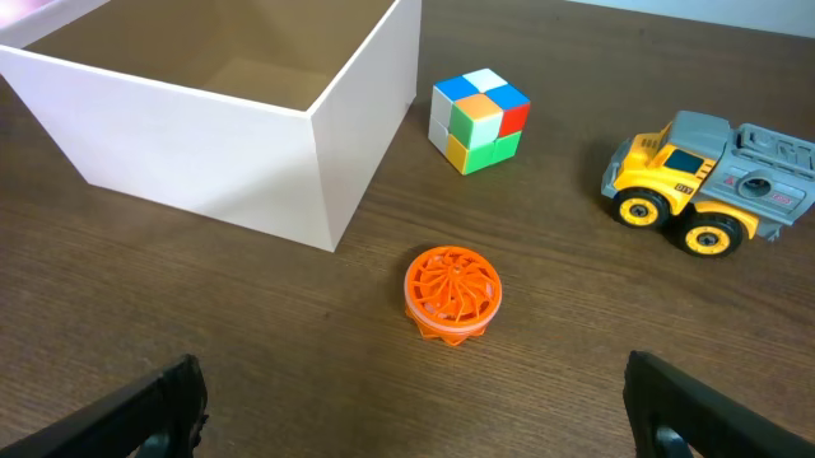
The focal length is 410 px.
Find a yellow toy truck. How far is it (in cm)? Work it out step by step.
Location: (709, 181)
Edges: (694, 253), (723, 119)
Apparent size = √((723 - 694)² + (253 - 119)²) = 137 px
Physical size ≈ 8.4 cm
Depth = focal length · physical size / apparent size = 410 · 8.4 / 137 = 25.1 cm
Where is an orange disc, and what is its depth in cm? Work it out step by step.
Location: (453, 293)
Edges: (403, 281), (498, 307)
Apparent size = √((498 - 403)² + (307 - 281)²) = 98 px
Physical size ≈ 5.1 cm
Depth = focal length · physical size / apparent size = 410 · 5.1 / 98 = 21.3 cm
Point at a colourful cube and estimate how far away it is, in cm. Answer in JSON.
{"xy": [480, 120], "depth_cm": 27.2}
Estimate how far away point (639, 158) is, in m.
0.263
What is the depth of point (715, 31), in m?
0.483
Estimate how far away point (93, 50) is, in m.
0.262
